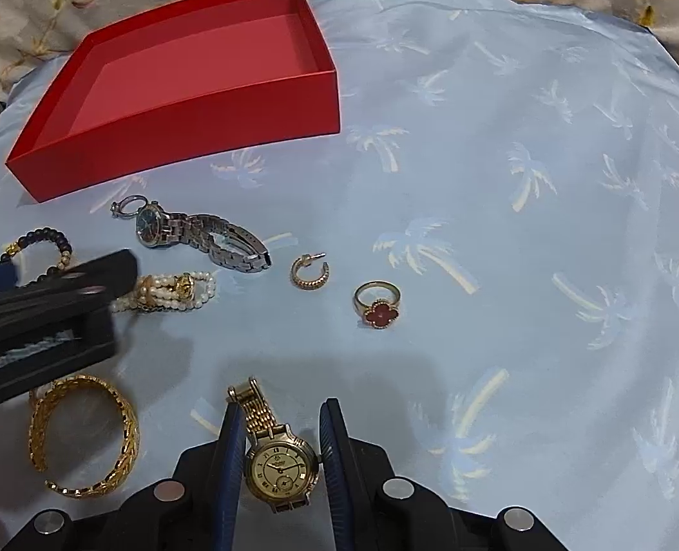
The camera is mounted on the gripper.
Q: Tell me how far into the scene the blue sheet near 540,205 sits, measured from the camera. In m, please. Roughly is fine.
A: Roughly 0.21m.
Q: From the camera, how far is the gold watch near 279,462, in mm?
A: Roughly 102mm.
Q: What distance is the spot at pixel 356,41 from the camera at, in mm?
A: Roughly 347mm.
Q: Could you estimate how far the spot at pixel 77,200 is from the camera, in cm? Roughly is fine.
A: Roughly 24cm.
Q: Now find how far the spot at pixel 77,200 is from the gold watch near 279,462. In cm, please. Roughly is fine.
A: Roughly 25cm.
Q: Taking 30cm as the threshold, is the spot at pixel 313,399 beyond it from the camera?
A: No.
